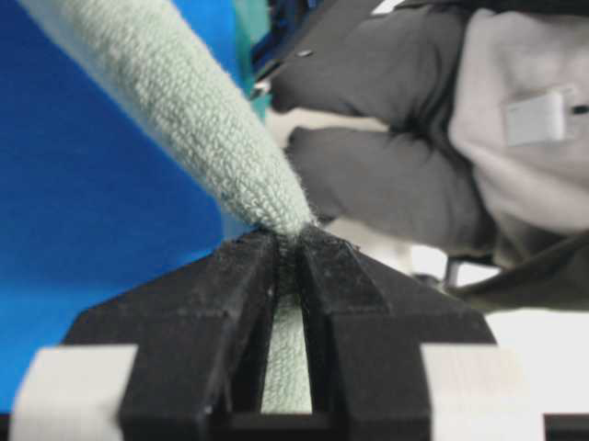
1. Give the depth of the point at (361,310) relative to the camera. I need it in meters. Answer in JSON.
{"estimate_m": 0.096}
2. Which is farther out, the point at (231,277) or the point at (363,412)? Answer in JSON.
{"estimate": "point at (231,277)"}
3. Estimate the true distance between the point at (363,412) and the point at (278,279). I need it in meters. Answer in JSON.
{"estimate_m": 0.079}
